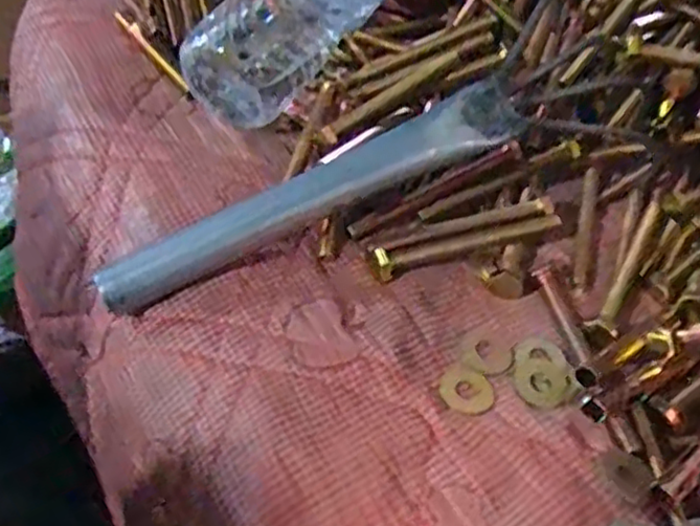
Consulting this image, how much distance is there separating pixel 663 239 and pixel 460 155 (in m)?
0.128

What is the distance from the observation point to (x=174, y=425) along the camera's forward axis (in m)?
0.317

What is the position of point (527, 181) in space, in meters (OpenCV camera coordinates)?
(0.100, -0.046, 0.403)

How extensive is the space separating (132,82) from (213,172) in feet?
0.307

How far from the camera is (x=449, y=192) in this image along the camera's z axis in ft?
1.254

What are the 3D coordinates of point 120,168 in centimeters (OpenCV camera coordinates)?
(-12.1, -5.0, 38.7)

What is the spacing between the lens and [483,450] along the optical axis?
0.301 metres

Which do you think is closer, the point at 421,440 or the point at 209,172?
the point at 421,440

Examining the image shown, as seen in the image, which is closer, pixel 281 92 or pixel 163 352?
pixel 163 352

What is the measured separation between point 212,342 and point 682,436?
21.4 cm

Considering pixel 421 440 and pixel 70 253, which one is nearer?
pixel 421 440

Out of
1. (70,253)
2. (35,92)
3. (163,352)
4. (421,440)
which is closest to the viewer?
(421,440)

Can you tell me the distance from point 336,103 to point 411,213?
3.21 inches

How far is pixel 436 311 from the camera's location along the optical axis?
350 millimetres

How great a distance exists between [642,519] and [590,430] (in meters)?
0.042

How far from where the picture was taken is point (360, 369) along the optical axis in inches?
12.56

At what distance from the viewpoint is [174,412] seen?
0.319 m

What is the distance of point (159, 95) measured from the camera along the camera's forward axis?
0.429 metres

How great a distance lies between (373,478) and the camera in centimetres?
28.5

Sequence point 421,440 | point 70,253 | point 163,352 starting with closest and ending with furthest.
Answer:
point 421,440 → point 163,352 → point 70,253

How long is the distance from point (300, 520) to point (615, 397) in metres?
0.145

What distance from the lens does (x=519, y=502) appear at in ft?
0.935

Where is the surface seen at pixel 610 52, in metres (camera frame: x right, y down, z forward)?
(0.152, -0.122, 0.415)
